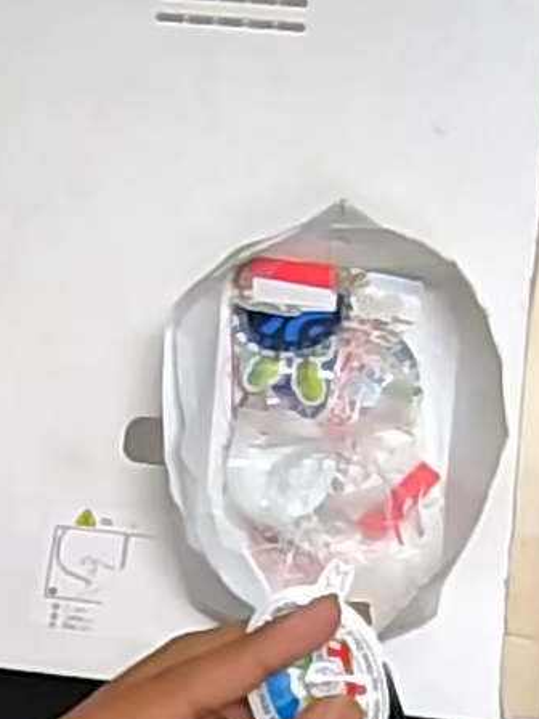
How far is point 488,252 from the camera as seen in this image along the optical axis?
580mm

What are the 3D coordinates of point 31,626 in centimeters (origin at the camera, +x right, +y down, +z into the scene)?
(-11.7, 13.1, 52.8)

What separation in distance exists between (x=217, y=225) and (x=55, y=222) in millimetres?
88

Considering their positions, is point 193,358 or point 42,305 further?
point 42,305

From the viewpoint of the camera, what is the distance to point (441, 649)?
1.719 feet

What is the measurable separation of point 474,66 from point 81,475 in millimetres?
303

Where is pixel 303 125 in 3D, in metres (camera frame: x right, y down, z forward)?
(0.018, -0.124, 0.605)

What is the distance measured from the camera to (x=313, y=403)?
544 mm

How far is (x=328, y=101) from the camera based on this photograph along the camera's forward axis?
60.9cm

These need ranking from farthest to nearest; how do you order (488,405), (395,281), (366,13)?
(366,13)
(395,281)
(488,405)

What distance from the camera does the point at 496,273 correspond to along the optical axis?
1.889ft

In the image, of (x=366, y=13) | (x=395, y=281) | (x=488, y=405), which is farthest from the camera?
(x=366, y=13)

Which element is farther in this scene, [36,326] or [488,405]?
[36,326]

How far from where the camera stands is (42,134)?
610mm

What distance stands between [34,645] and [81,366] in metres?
0.144

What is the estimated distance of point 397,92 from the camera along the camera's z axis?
608mm

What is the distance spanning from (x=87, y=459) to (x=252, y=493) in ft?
0.299

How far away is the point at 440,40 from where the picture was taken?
0.617m

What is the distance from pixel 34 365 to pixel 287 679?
1.001 feet

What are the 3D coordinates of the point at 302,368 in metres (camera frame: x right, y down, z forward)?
(0.016, 0.005, 0.545)

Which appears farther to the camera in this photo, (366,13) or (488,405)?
(366,13)

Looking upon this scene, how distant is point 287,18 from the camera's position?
2.060ft

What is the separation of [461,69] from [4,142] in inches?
9.85
